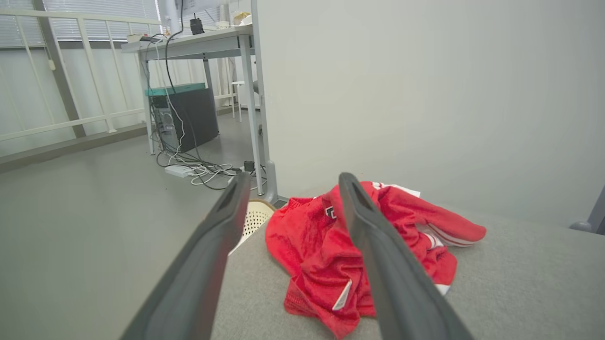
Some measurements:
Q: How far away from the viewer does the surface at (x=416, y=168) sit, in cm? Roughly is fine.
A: 69 centimetres.
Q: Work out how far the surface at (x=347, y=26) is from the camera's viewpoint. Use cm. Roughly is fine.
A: 64 centimetres.
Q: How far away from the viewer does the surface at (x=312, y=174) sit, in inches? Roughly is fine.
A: 35 inches.
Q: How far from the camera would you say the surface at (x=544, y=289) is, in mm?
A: 236 millimetres.
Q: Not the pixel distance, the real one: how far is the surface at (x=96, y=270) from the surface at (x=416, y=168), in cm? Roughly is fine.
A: 114 centimetres.
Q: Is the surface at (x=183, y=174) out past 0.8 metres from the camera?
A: Yes.
